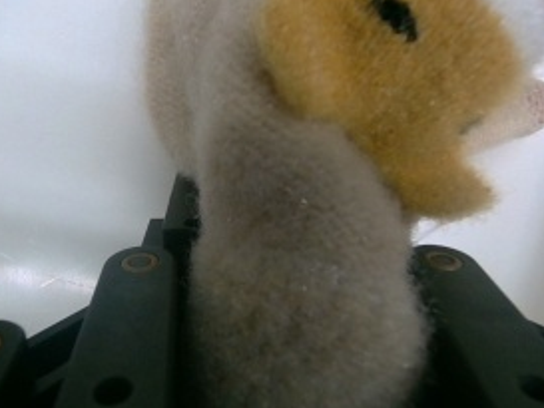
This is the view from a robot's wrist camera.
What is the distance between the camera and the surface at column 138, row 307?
6.7 cm.
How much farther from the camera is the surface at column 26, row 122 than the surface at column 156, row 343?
5.3 cm.
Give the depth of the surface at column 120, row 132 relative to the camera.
12.0 cm.
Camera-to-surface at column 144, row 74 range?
11.8 cm.
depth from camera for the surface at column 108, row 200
12.1 cm.
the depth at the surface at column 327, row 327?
6.2 cm.
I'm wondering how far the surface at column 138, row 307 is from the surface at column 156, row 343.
0.9 cm.
